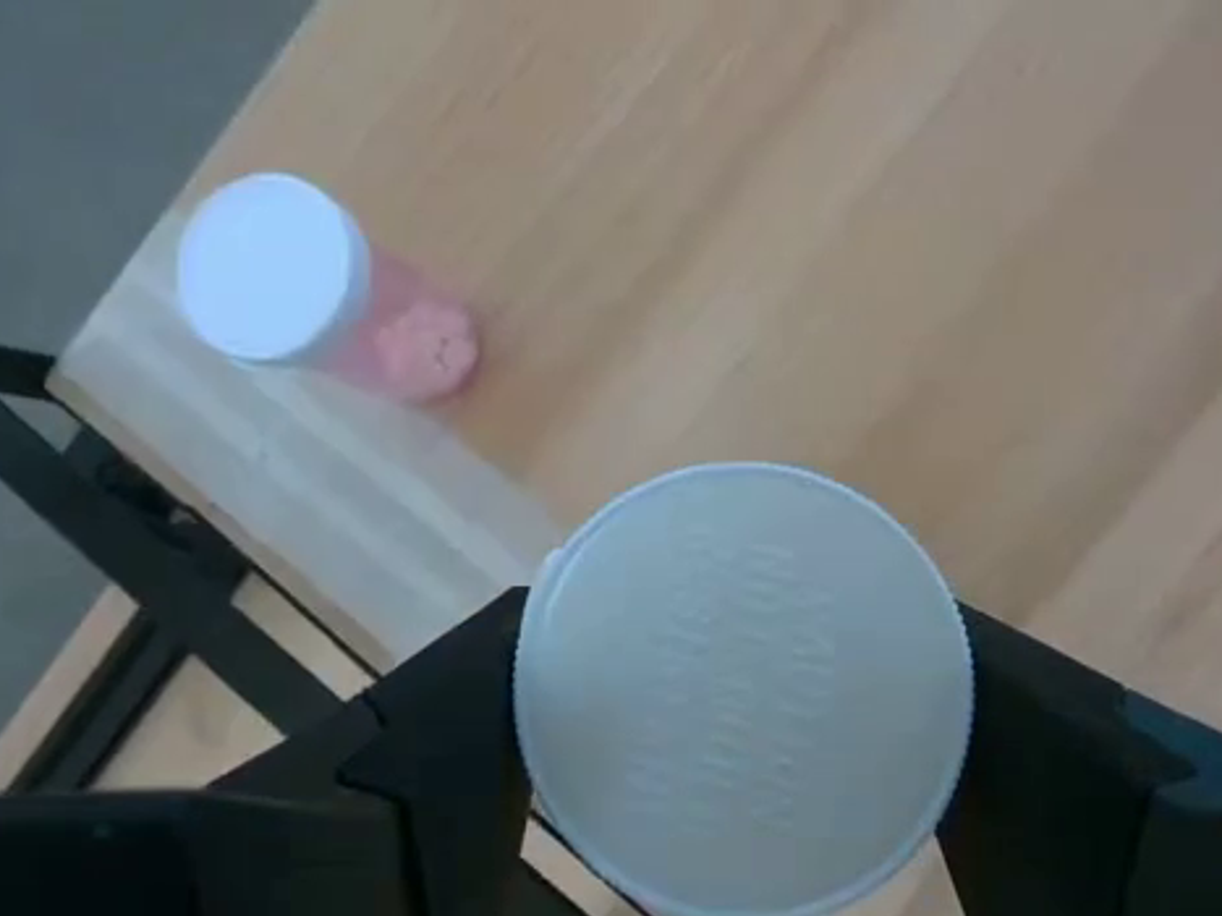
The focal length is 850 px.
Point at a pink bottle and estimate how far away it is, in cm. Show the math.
Position in the image: (296, 297)
Opposite edges: (312, 367), (350, 217)
Size in the image = sqrt((350 - 312)**2 + (367 - 217)**2) = 155 px
True size ~ 2.1 cm
Depth = focal length * true size / size in the image = 850 * 2.1 / 155 = 11.5 cm
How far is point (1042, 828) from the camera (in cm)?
7.1
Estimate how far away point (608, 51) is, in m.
0.172
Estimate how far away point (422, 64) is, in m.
0.178
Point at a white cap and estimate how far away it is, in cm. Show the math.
Position in the image: (273, 249)
Opposite edges: (179, 266), (367, 266)
Size in the image = 367 - 179 = 188 px
True size ~ 2.7 cm
Depth = focal length * true size / size in the image = 850 * 2.7 / 188 = 12.2 cm
